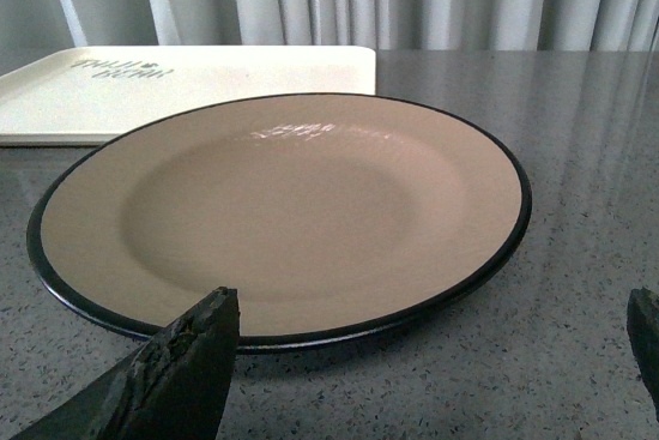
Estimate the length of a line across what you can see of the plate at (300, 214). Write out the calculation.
True size: about 20.6 cm
Opposite edges: (28, 248), (531, 197)
Size in pixels = sqrt((531 - 28)^2 + (248 - 197)^2) = 506 px
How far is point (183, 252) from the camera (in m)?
0.237
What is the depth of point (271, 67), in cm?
57.2
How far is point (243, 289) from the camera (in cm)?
21.5
